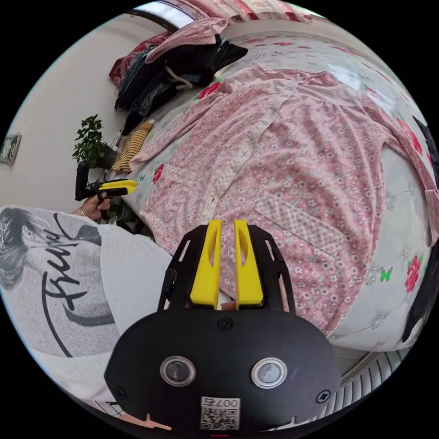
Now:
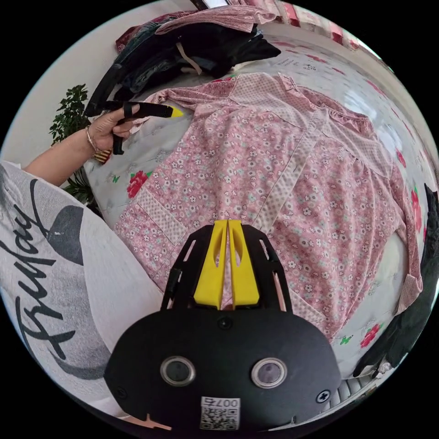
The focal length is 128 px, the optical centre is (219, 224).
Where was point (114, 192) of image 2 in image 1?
[142, 187]
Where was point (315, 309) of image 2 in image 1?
[328, 225]
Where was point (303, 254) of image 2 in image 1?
[293, 172]
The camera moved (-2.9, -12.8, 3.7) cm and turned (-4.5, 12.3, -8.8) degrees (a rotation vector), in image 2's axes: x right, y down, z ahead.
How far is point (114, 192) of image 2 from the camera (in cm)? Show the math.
In image 1: (142, 187)
Lens distortion: too large to triangulate
Estimated depth: about 31.1 cm
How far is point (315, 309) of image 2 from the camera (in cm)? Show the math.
In image 1: (328, 225)
Lens distortion: too large to triangulate
Estimated depth: about 14.7 cm
